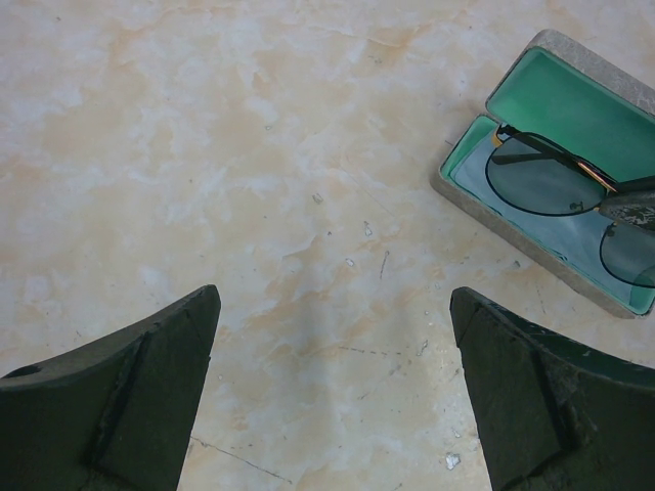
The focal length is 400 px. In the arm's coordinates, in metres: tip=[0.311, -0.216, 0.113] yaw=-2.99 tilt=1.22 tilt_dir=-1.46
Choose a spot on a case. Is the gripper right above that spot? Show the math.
Case: pixel (560, 92)
Where the gripper would land: (320, 332)
Error right in the image ≈ 0.133 m
Error up in the image ≈ 0.129 m
Image right, in the arm's axes = (cos(yaw), sin(yaw)) = (cos(-2.99), sin(-2.99)) = (-0.989, -0.151)
Image up, in the arm's axes = (-sin(yaw), cos(yaw)) = (0.151, -0.989)
Move = error right × image right + error up × image up = 0.133 × (-0.989, -0.151) + 0.129 × (0.151, -0.989) = (-0.112, -0.148) m
Target = tip + move = (0.311, -0.216) + (-0.112, -0.148) = (0.199, -0.364) m
Length of the move = √((-0.112)² + (-0.148)²) = 0.186 m
Lined up (within 0.02 m)? 0.186 ≥ 0.02, so no
